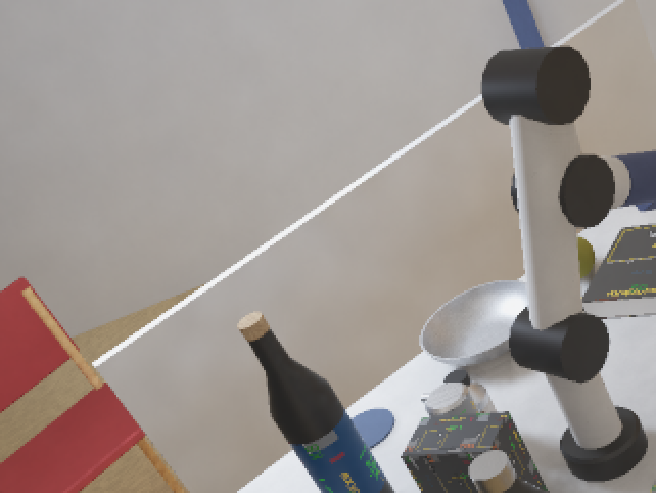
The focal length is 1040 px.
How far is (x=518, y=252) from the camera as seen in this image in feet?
6.01

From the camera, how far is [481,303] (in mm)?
1506

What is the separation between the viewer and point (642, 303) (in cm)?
131.7

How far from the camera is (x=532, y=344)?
1.05 metres

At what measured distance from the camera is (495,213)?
179.8 centimetres

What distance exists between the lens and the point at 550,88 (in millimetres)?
975

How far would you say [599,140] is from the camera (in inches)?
73.22

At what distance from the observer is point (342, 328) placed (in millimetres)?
1715

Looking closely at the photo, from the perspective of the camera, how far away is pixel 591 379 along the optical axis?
1.05m
